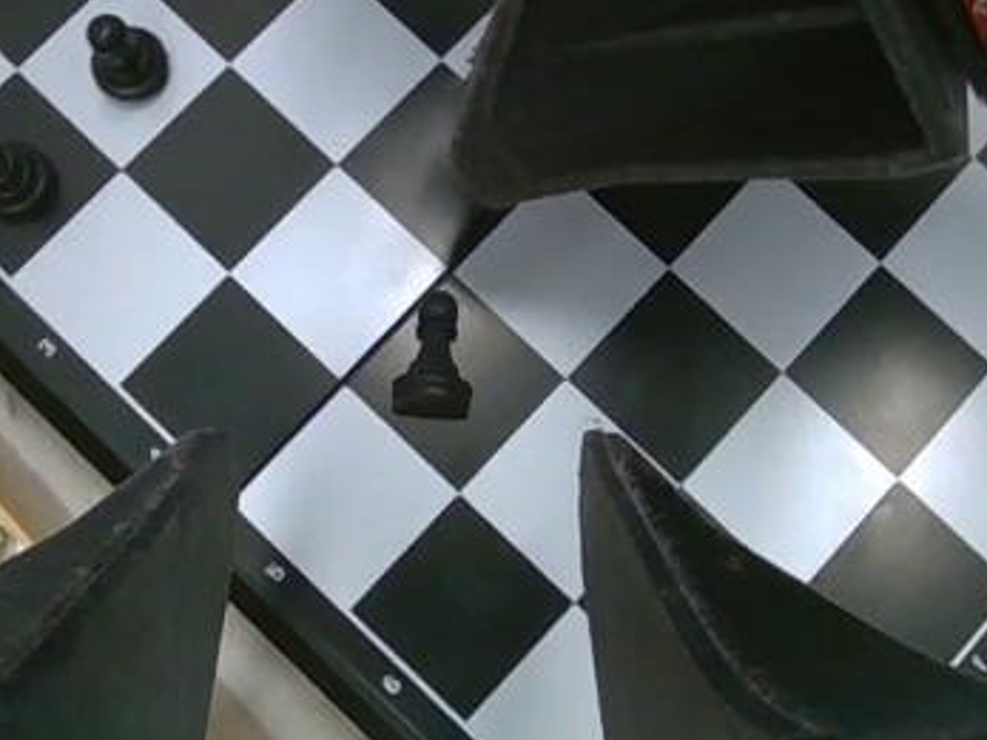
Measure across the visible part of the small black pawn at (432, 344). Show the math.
Physical size ≈ 2.6 cm
Edges: (432, 291), (432, 416)
Size in pixels = 416 - 291 = 125 px
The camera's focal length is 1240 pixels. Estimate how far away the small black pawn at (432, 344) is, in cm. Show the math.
Depth = focal length · physical size / size in pixels = 1240 · 2.6 / 125 = 25.8 cm
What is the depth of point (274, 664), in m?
0.26
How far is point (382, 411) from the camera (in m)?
0.25
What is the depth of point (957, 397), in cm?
25.4
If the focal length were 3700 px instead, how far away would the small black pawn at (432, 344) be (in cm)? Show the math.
Depth = focal length · physical size / size in pixels = 3700 · 2.6 / 125 = 77.0 cm
